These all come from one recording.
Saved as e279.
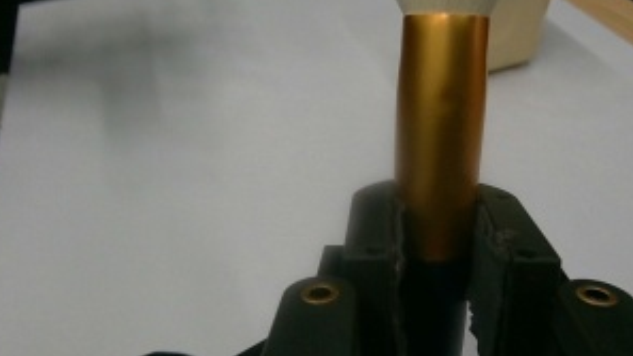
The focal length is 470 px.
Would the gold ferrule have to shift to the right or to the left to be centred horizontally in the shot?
Left.
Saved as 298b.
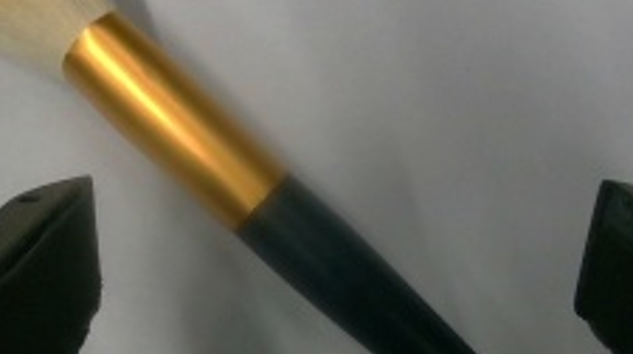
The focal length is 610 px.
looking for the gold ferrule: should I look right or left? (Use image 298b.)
Left.
